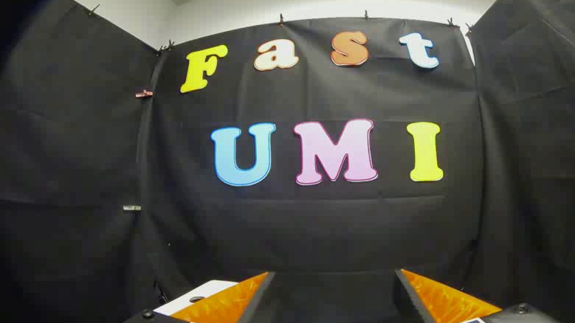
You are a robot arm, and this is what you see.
Is the spot at pixel (485, 154) farther from the camera than the spot at pixel (351, 31), or is it the other way around? -> the spot at pixel (351, 31)
From the spot at pixel (485, 154), how far is the spot at pixel (446, 43)? -> about 899 millimetres
Is the spot at pixel (246, 45) or the spot at pixel (423, 143) the nearer one? -> the spot at pixel (423, 143)
Can you tell how far the spot at pixel (446, 43) is from the camera? -> about 1148 millimetres
Estimate the camera's range to the spot at pixel (297, 242). -> about 1010 millimetres
